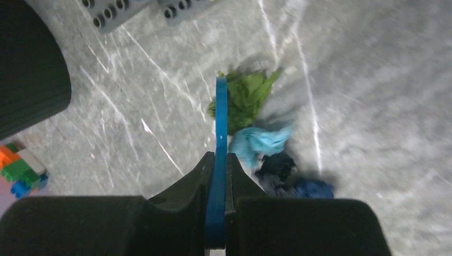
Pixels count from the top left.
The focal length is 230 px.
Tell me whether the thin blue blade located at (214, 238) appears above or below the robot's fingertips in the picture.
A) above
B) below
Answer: B
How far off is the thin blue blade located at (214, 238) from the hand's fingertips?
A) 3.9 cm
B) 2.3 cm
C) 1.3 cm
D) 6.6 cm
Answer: D
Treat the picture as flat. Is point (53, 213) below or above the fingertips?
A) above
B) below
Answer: B
